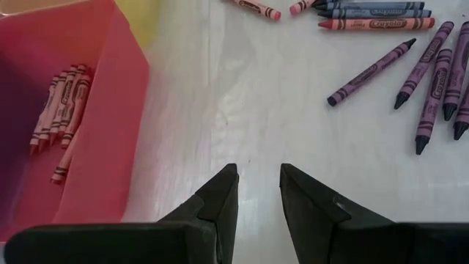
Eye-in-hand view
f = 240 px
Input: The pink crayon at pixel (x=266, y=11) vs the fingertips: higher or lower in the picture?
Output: higher
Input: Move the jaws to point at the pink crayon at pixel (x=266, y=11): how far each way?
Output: 2.0 centimetres right, 9.2 centimetres up
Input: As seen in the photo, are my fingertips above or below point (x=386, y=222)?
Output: above
